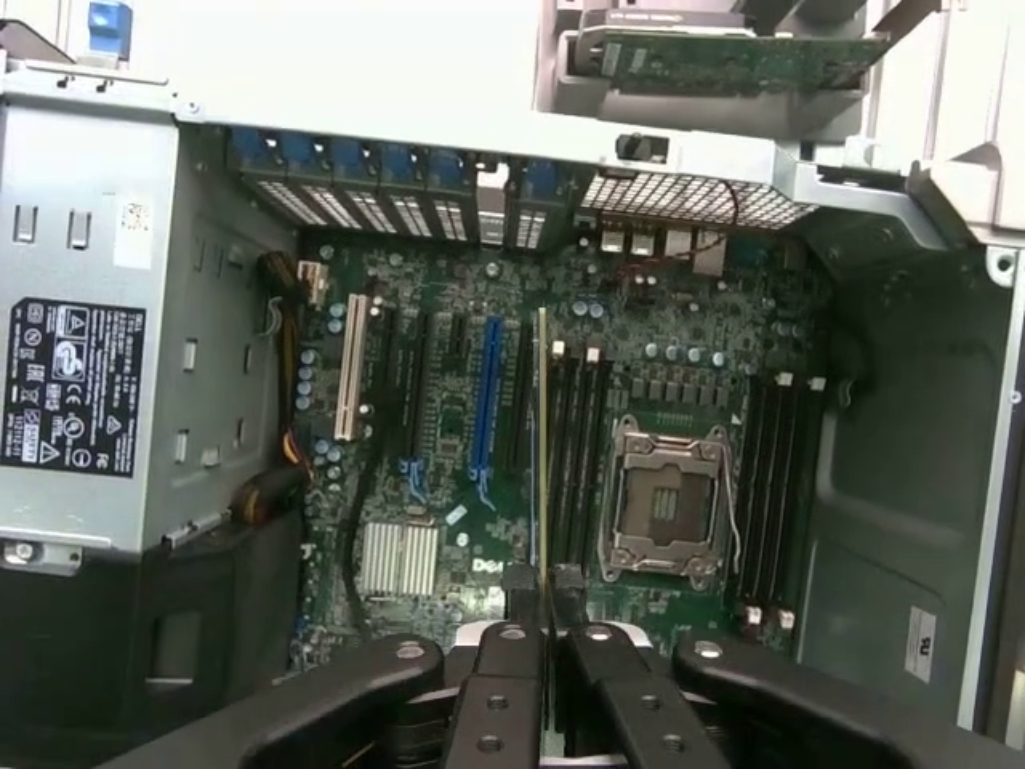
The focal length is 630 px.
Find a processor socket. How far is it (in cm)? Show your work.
Position in the image: (670, 500)
Endpoints: (661, 572), (676, 436)
Span in the image = √((676 − 661)² + (572 − 436)²) = 137 px
Physical span ≈ 8.4 cm
Depth = focal length × physical span ÷ span in the image = 630 × 8.4 ÷ 137 = 38.6 cm
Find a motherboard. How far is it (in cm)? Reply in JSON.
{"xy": [663, 420], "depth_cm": 38.9}
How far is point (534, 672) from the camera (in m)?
0.093
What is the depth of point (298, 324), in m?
0.373
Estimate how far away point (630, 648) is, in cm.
10.3
